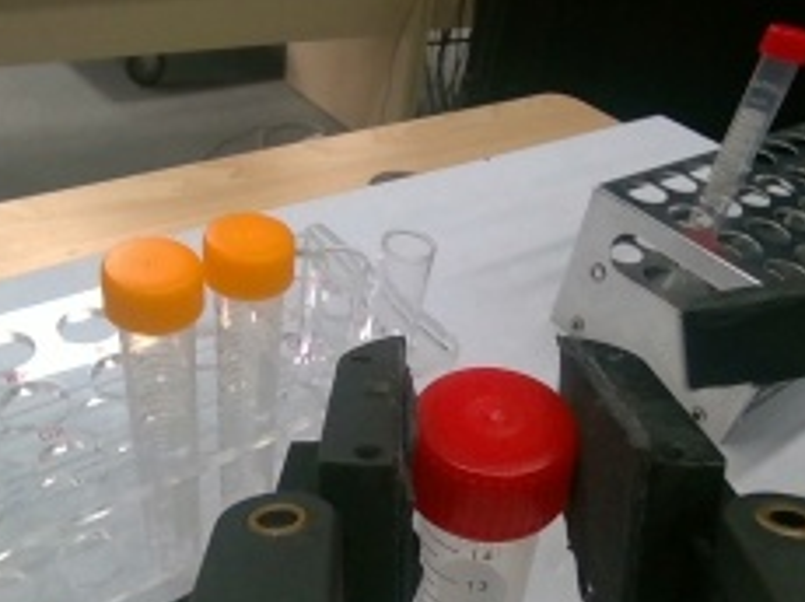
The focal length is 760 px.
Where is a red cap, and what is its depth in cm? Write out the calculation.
Position in the image: (495, 425)
Edges: (495, 369), (495, 540)
Apparent span = 540 - 369 = 171 px
True span: about 2.2 cm
Depth = focal length * true span / apparent span = 760 * 2.2 / 171 = 9.8 cm
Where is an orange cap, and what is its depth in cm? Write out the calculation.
Position in the image: (152, 264)
Edges: (103, 287), (201, 287)
Apparent span = 201 - 103 = 98 px
True span: about 1.9 cm
Depth = focal length * true span / apparent span = 760 * 1.9 / 98 = 14.7 cm
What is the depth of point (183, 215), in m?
0.439
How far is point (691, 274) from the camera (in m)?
0.309
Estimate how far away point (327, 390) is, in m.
0.216
